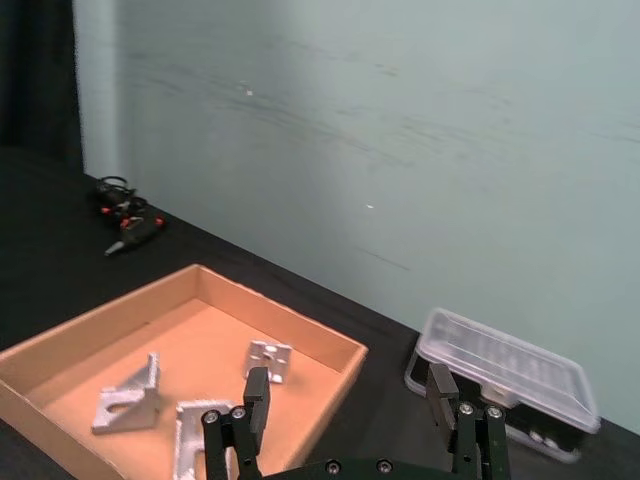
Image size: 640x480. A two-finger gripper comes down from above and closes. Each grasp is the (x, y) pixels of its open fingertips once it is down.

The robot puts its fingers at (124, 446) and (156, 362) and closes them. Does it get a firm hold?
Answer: Yes

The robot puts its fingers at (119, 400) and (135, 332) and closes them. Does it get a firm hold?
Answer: No

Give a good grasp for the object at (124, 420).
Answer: [[121, 449], [145, 358]]

